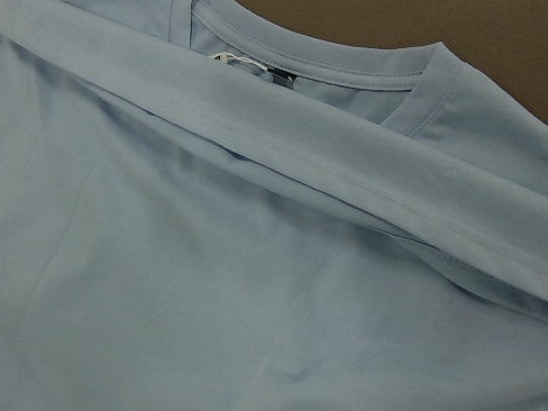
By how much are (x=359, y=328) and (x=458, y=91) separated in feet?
0.464

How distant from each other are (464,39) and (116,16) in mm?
237

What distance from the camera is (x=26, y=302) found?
375mm

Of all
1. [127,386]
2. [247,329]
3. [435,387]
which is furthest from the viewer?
[127,386]

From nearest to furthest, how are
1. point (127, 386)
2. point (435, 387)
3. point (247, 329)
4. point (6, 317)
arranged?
point (435, 387)
point (247, 329)
point (127, 386)
point (6, 317)

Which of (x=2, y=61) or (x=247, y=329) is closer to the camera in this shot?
(x=247, y=329)

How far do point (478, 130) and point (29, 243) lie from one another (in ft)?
1.028

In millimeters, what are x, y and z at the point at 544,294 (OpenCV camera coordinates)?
(128, 42, 256)

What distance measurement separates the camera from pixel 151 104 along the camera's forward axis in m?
0.338

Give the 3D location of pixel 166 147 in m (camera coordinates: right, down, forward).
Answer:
(-0.073, -0.039, 0.348)

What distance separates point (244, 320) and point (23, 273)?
179mm

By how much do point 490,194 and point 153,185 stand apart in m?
0.207

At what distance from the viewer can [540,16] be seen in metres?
0.281

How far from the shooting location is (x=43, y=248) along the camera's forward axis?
0.373 metres

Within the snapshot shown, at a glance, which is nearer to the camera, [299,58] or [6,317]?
[299,58]

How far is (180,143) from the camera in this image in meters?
0.332

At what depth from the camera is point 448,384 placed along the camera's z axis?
283 mm

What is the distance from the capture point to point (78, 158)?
37.0cm

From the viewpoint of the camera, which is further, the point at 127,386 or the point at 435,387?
the point at 127,386

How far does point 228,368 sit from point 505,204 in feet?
0.602

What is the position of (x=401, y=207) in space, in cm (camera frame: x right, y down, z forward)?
(6.8, 0.1, 28.2)

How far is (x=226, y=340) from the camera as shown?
1.059 ft

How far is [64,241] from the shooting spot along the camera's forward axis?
14.44 inches
